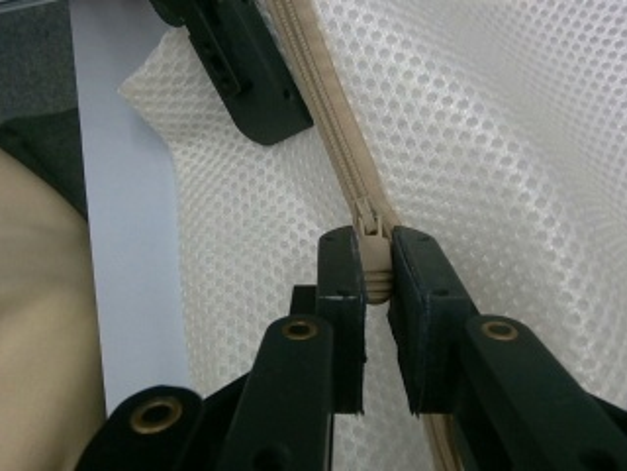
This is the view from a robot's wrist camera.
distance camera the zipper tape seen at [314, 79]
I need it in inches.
4.4 inches
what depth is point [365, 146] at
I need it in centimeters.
10.8 centimeters
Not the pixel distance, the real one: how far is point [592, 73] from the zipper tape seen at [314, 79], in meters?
0.113 meters
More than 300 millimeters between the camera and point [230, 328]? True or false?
false
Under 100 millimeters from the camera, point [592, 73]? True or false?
false
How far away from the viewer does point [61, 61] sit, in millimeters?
966 millimeters
